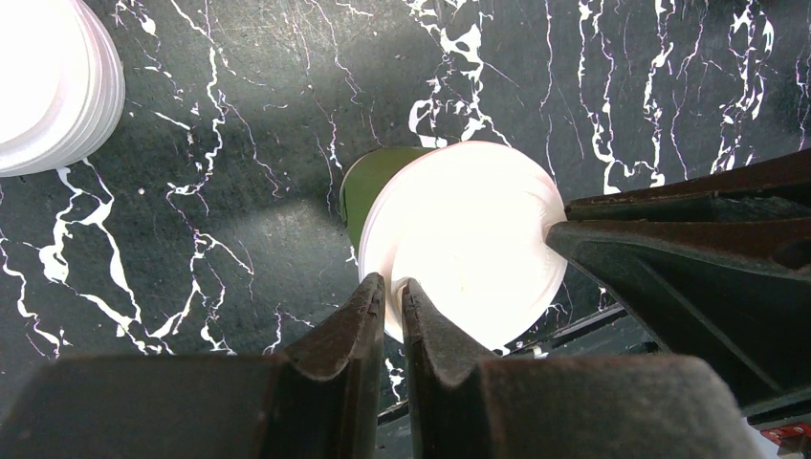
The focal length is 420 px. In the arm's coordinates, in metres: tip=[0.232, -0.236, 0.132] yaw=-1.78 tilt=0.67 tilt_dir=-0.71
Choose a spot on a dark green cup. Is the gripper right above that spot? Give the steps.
Dark green cup: pixel (368, 185)
Where the gripper would land: (327, 209)
Gap right in the picture ≈ 0.013 m
Gap up in the picture ≈ 0.020 m
Picture right, in the arm's axes = (cos(yaw), sin(yaw)) = (cos(-1.78), sin(-1.78)) = (-0.208, -0.978)
Picture up, in the arm's axes = (-sin(yaw), cos(yaw)) = (0.978, -0.208)
Move = gap right × picture right + gap up × picture up = 0.013 × (-0.208, -0.978) + 0.020 × (0.978, -0.208) = (0.017, -0.017) m
New position = tip + move = (0.232, -0.236) + (0.017, -0.017) = (0.249, -0.253) m
Length of the move = √(0.017² + (-0.017)²) = 0.024 m
Lined up (within 0.02 m)? 0.024 ≥ 0.02, so no
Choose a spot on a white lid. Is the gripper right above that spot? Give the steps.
White lid: pixel (469, 239)
Where the gripper would land: (327, 209)
Gap right in the picture ≈ 0.029 m
Gap up in the picture ≈ 0.013 m (as if seen from straight overhead; perspective puts the point's pixel below the landing spot)
Picture right, in the arm's axes = (cos(yaw), sin(yaw)) = (cos(-1.78), sin(-1.78)) = (-0.208, -0.978)
Picture up, in the arm's axes = (-sin(yaw), cos(yaw)) = (0.978, -0.208)
Move = gap right × picture right + gap up × picture up = 0.029 × (-0.208, -0.978) + 0.013 × (0.978, -0.208) = (0.007, -0.031) m
New position = tip + move = (0.232, -0.236) + (0.007, -0.031) = (0.239, -0.267) m
Length of the move = √(0.007² + (-0.031)²) = 0.032 m
Lined up (within 0.02 m)? 0.032 ≥ 0.02, so no
